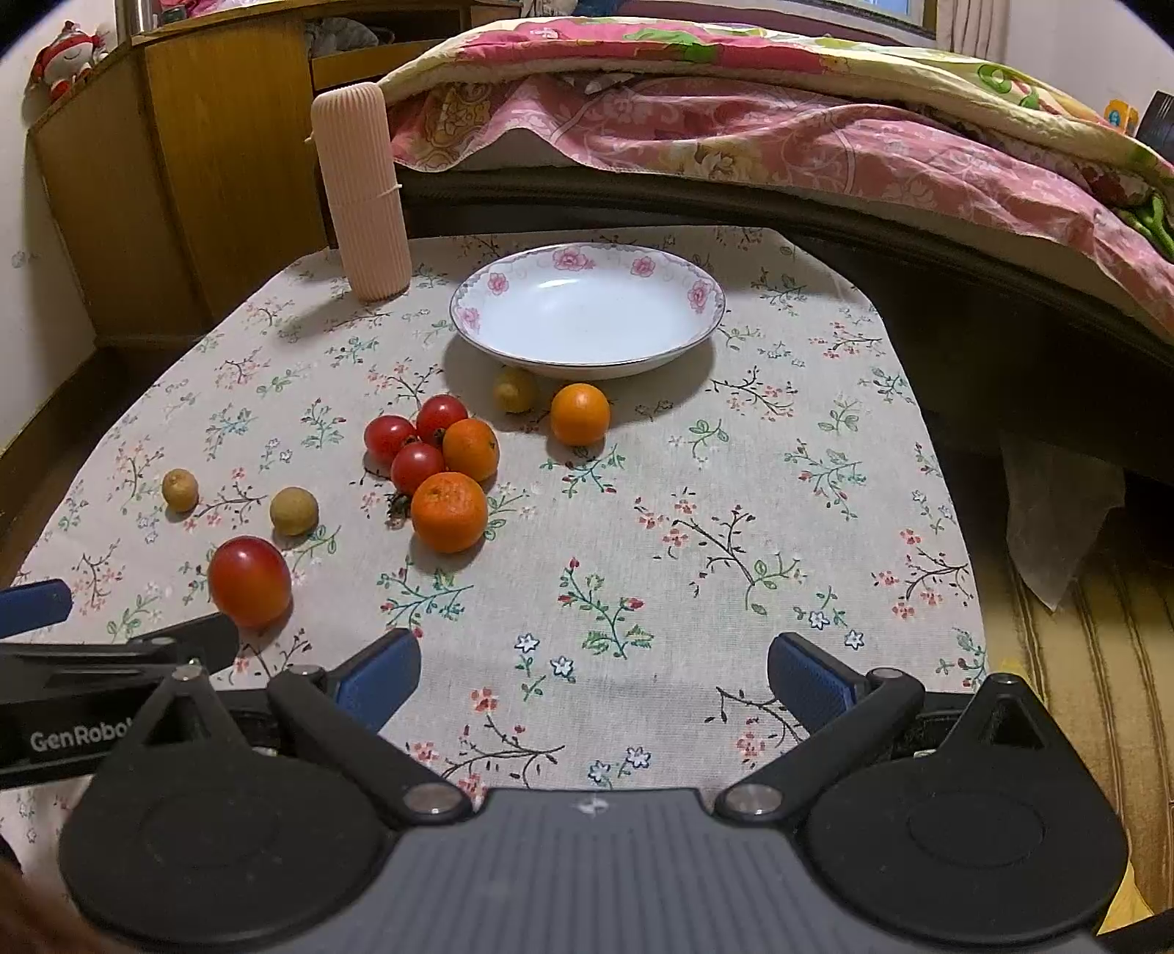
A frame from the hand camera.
If a tool sweeps the orange near [580, 413] rightward in the camera image, does the orange near [580, 413] get closer to the large red tomato near [250, 580]? -> No.
Reading the image from right to left, which do you come to first, the yellowish longan or the large red tomato near [250, 580]? -> The yellowish longan.
With depth measured from the camera, does `depth(the large red tomato near [250, 580]) > depth(the yellowish longan)` hold? -> No.
